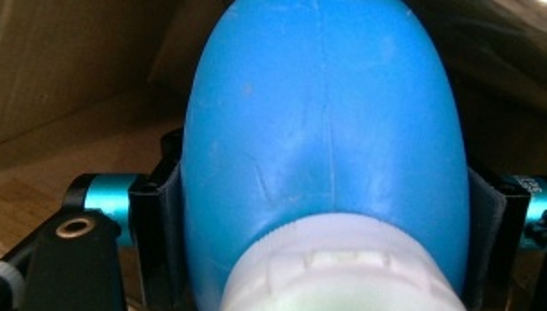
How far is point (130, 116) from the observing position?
214mm

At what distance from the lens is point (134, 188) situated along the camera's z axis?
0.277ft

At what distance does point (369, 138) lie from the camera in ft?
0.260

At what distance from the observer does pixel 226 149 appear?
0.083m

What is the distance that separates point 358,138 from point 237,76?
30 millimetres

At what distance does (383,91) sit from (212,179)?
4.1 centimetres

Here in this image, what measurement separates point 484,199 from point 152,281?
0.077 meters

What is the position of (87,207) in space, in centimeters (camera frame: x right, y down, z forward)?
(-4.0, 1.1, 8.5)

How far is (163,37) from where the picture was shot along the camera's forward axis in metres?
0.232

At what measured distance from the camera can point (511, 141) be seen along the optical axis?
9.04 inches

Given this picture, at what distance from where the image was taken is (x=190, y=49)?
0.781 feet

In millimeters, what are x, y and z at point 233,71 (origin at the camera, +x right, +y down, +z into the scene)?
(-9, -19, 88)

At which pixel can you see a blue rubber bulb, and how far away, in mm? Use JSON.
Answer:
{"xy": [327, 91], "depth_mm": 82}

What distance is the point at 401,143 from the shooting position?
0.263ft
